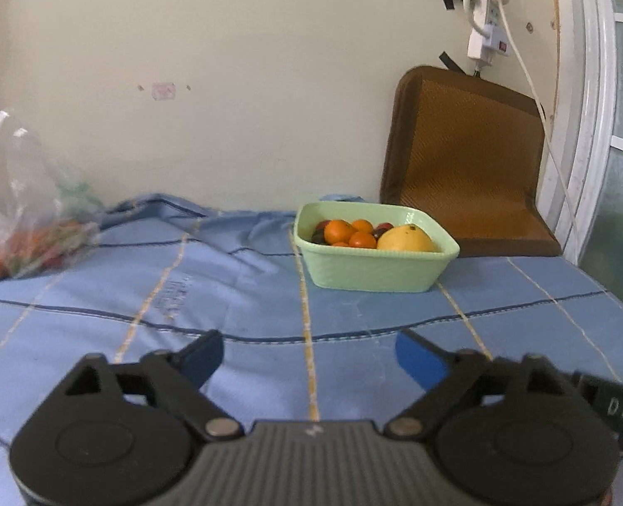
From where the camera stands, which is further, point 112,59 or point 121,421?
point 112,59

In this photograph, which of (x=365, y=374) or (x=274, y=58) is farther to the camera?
(x=274, y=58)

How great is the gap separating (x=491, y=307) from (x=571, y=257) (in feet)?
1.270

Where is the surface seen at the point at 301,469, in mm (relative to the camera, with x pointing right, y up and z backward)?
(-2, -38, -45)

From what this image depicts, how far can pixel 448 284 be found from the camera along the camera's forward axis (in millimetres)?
338

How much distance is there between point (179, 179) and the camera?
45.0cm

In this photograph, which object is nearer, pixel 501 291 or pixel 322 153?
pixel 501 291

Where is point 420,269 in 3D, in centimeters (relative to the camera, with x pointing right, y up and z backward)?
(10.8, -1.6, -29.5)

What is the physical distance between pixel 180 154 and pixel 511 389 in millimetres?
485

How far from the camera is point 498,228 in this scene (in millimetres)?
483

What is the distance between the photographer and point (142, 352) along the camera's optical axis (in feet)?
0.710

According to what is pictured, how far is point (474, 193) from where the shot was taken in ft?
1.687

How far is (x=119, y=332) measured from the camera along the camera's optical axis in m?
0.232

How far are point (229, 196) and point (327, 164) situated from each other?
164mm

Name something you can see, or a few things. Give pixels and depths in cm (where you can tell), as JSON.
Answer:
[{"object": "clear bag", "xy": [27, 226]}, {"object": "mango", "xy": [406, 239], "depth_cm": 30.3}, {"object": "green bowl", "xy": [373, 267], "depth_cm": 29.5}]

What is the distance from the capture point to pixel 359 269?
0.297m

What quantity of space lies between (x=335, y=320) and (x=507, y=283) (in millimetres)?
242

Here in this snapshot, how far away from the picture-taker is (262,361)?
8.82 inches
